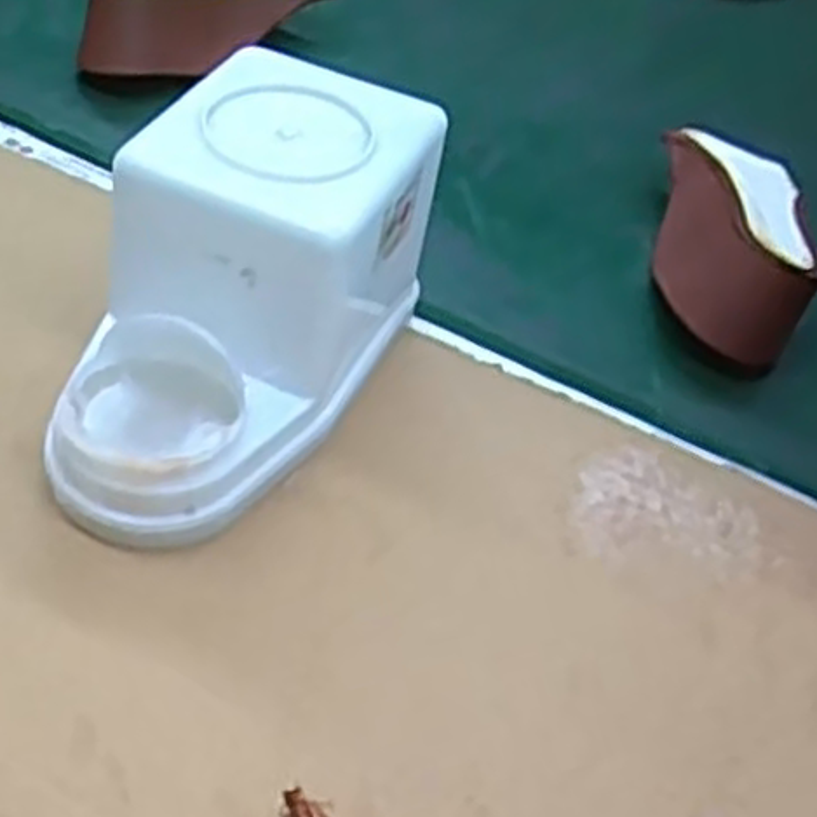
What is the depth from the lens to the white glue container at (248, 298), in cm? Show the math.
Edge pixels: (282, 53), (160, 549)
Actual size across the view ≈ 19.8 cm
Size in the image = √((282 - 160)² + (549 - 53)²) = 511 px
Focal length ≈ 1160 px
Depth = focal length · actual size / size in the image = 1160 · 19.8 / 511 = 44.9 cm
